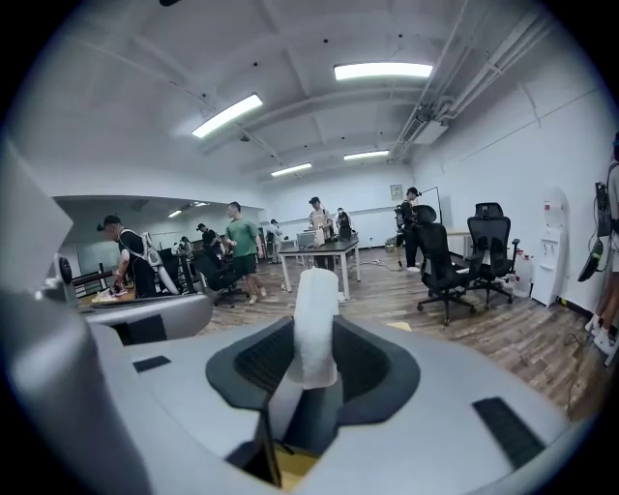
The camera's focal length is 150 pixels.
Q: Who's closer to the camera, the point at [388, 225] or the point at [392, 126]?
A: point at [392, 126]
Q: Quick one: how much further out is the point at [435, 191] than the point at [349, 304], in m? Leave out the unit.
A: 1.03
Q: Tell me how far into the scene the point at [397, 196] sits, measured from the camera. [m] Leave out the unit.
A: 4.61
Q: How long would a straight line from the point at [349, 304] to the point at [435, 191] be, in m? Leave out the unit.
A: 3.44
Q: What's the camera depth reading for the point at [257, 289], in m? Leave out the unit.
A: 2.42
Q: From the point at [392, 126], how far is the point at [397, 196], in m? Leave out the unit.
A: 2.40
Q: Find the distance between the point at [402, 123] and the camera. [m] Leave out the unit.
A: 2.65
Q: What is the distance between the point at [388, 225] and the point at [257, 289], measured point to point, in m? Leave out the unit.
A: 4.62
